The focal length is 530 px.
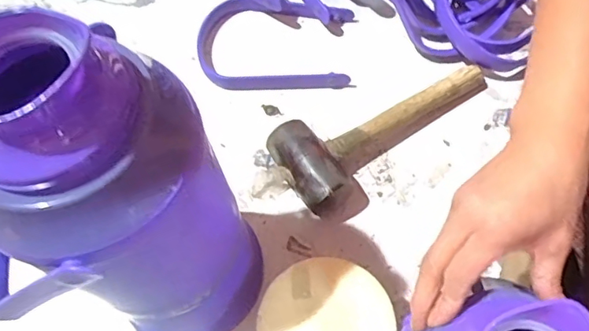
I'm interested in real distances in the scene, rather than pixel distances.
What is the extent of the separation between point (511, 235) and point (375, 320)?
0.161 meters

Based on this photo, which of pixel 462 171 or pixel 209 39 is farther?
pixel 209 39

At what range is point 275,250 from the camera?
23.71 inches

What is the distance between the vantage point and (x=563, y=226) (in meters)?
0.344

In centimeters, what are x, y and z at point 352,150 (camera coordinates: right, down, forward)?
(6.8, -1.7, 62.1)

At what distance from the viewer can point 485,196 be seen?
0.350m

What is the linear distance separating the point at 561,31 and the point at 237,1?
1.585 ft

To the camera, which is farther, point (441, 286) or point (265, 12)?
point (265, 12)

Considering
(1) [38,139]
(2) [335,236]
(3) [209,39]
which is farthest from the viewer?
(3) [209,39]

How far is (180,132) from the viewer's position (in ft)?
1.260

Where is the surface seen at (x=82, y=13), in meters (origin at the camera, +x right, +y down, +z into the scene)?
(-0.319, -0.229, 0.791)

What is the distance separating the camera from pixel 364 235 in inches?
23.68

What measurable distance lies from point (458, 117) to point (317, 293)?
1.062 feet

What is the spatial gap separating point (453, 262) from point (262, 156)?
34.6 centimetres

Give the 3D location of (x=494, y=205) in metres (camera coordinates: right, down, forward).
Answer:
(0.129, 0.026, 0.340)

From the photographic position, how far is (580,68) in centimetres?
35.6

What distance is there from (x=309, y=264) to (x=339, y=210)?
0.471ft

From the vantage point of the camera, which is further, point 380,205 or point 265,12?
point 265,12

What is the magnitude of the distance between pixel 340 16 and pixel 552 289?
1.617ft

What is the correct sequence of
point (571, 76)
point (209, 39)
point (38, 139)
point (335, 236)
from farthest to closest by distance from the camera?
point (209, 39)
point (335, 236)
point (571, 76)
point (38, 139)

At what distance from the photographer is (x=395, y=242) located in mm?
593

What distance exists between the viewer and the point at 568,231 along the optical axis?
0.345 meters

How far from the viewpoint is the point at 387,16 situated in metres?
0.758
